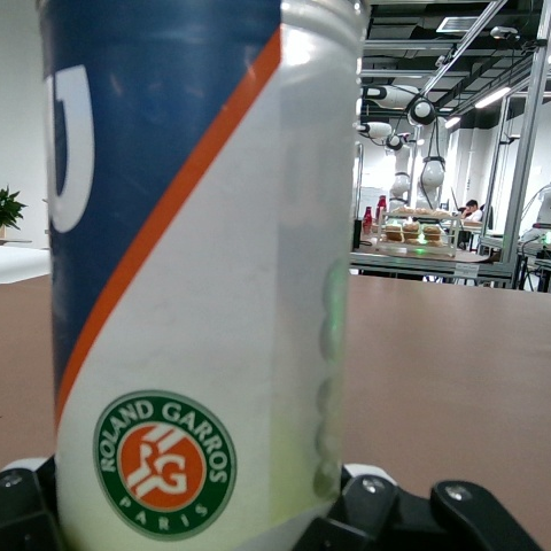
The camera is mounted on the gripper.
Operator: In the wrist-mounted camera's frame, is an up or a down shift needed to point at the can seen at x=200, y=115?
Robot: up
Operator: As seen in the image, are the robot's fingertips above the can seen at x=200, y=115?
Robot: no
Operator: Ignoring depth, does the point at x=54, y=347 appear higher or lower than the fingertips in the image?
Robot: higher
